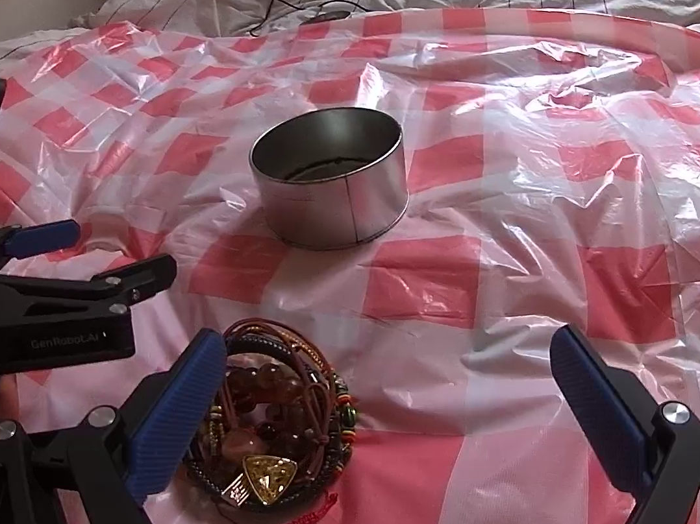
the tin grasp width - 9.2 cm
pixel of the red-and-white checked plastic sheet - <580, 189>
